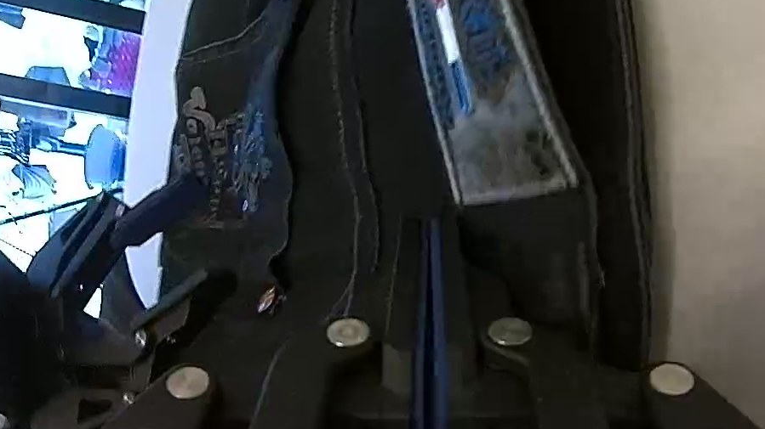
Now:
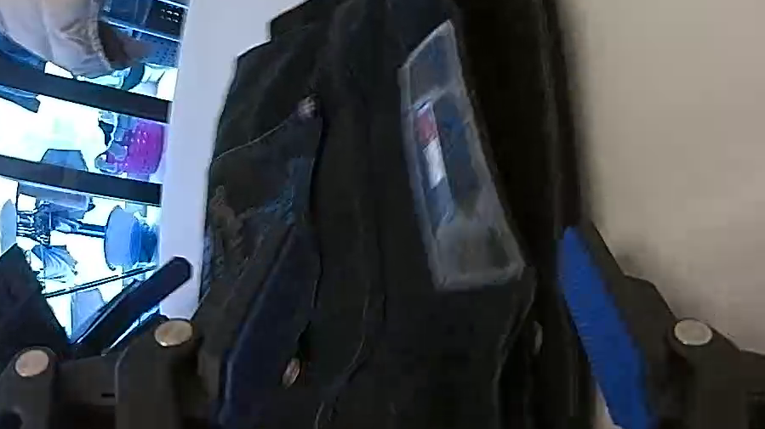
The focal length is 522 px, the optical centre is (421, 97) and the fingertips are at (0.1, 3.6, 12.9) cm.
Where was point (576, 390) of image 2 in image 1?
[647, 333]
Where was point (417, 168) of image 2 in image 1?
[423, 44]
